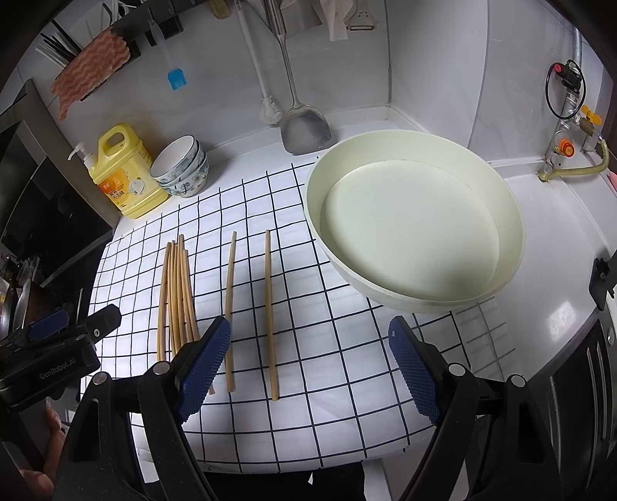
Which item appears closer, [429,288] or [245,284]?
[429,288]

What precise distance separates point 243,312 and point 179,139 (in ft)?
1.271

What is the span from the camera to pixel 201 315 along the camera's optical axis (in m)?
0.301

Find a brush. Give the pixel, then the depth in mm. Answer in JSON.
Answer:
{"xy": [267, 99], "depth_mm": 387}

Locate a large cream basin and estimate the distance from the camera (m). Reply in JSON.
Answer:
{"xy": [417, 227], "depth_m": 0.288}

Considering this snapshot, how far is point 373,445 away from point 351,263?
21.0 cm

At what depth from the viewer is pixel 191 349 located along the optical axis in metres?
0.087

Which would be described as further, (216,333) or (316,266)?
(316,266)

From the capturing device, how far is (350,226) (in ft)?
1.001

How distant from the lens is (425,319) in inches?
9.78

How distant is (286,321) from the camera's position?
0.915 ft

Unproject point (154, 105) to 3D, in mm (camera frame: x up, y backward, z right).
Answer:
(320, -324, -315)

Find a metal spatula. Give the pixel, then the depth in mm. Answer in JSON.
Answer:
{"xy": [304, 126], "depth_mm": 390}

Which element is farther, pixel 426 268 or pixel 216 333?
pixel 426 268

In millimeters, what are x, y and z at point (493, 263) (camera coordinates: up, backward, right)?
(0, -241, 239)

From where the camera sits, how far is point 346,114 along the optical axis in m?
0.457

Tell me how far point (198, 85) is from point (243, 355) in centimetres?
48.0

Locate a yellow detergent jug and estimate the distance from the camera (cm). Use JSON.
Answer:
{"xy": [123, 169], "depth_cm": 34.0}

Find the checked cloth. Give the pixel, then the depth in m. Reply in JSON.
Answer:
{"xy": [339, 354], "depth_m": 0.248}

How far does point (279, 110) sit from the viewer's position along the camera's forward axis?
1.364ft

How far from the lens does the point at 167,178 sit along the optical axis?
1.194 ft

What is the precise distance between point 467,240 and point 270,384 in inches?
12.01
